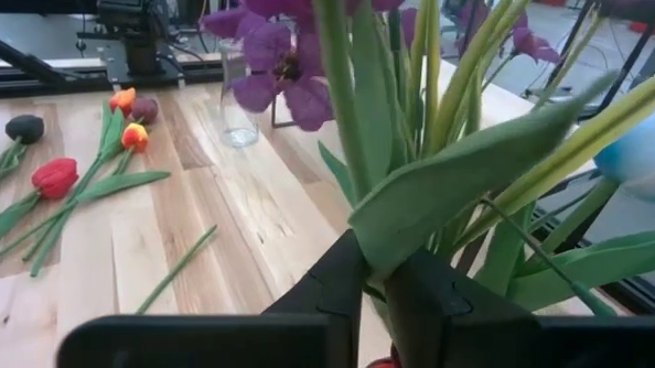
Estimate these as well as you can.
The pink flower at (425, 216) and the surface at (299, 170) sit about 43 cm from each other.
The camera's distance to the surface at (249, 224) is greater than its distance to the surface at (371, 256) by 32 cm.
The distance between the lens and the pink flower at (425, 216) is 8 cm.
A string stretched from the surface at (371, 256) to the surface at (46, 133) would measure 59 cm.
From the viewpoint of this photo, the surface at (293, 163) is 52 cm away.
The surface at (232, 334) sits 4 cm from the camera.
The distance between the lens and the surface at (299, 170) is 50 cm.
